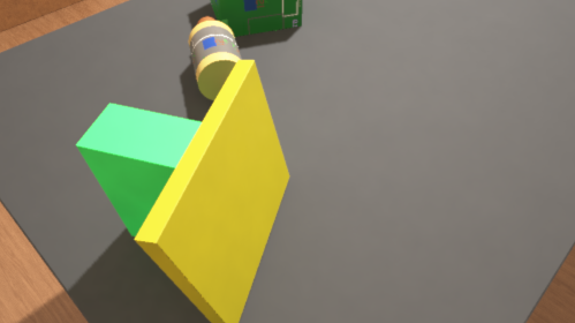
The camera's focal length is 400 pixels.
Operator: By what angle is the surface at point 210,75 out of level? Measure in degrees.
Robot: 90
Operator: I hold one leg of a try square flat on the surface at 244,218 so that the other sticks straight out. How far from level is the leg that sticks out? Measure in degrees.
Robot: 13
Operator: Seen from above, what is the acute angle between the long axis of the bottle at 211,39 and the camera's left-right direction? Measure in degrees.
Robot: 74
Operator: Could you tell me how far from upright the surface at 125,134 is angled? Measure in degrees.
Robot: 90
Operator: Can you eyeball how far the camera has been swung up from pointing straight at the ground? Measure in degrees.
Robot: 41
